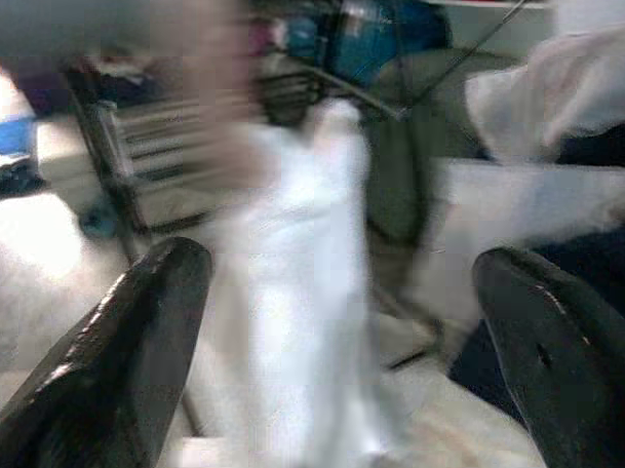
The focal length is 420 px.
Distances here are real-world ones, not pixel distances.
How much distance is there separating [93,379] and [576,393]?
0.234ft

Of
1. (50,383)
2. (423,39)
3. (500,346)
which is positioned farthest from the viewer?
(423,39)

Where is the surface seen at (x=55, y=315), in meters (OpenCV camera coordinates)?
(-0.602, 0.192, 0.975)

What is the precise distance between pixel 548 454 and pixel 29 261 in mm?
1337

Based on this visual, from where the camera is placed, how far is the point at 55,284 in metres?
1.057

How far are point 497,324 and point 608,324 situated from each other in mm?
28

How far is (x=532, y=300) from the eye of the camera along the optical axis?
0.076 m

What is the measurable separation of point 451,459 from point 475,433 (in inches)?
2.83

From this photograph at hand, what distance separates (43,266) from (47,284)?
0.082m

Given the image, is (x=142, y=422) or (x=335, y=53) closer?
(x=142, y=422)

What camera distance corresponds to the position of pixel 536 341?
7.5 centimetres

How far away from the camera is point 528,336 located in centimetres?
7.8

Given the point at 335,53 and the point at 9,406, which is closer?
the point at 9,406

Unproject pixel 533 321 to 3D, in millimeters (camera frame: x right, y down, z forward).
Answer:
(41, 16, 75)

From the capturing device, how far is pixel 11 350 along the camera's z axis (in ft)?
2.968

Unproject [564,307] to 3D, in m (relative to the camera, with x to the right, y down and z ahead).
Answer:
(0.042, 0.012, 0.067)

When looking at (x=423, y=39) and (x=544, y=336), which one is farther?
(x=423, y=39)

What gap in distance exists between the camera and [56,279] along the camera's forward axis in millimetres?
1070

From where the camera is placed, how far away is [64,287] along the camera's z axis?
1.046 meters

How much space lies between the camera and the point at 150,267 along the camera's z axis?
7.7 centimetres

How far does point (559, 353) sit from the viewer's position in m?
0.067

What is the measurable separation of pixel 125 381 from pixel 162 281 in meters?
0.019

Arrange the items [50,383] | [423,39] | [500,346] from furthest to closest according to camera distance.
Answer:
[423,39], [500,346], [50,383]
